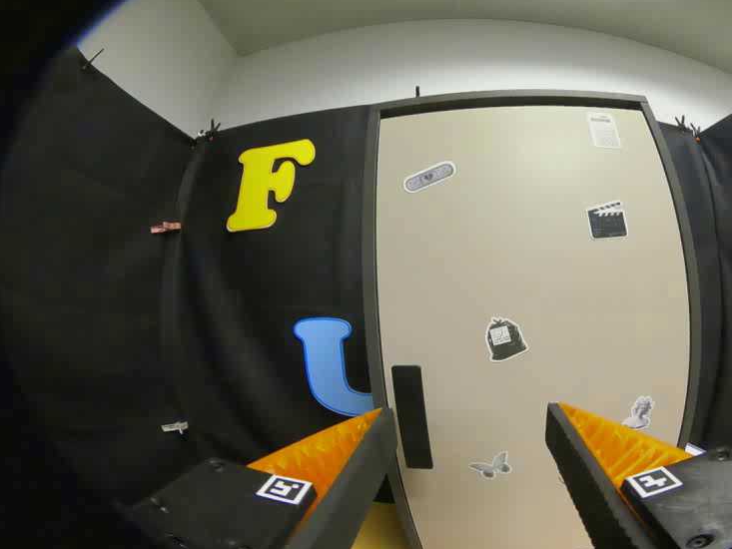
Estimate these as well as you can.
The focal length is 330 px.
Input: Can you tell me which is farther away, the spot at pixel x=516, y=213 or the spot at pixel x=636, y=86?
Output: the spot at pixel x=636, y=86
Input: From where this photo was taken, how far away is the spot at pixel x=375, y=322 (cm)?
Output: 34.4cm
Input: Give the depth of the spot at pixel x=684, y=115 relative to the camera. Answer in cm.
Output: 64.1cm
